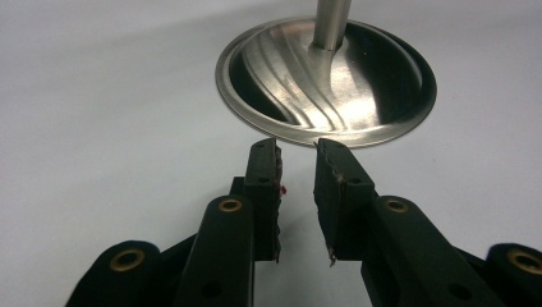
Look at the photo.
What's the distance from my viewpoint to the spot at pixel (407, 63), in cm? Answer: That's 18.4 centimeters.
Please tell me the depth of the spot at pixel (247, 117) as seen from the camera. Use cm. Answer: 16.0 centimeters.
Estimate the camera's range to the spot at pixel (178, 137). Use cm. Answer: Somewhere near 15.5 centimeters.
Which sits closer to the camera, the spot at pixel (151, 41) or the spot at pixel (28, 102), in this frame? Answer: The spot at pixel (28, 102) is nearer the lens.
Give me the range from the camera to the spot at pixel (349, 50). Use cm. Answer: 18.7 centimeters from the camera.
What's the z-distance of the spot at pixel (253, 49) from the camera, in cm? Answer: That's 19.6 centimeters.
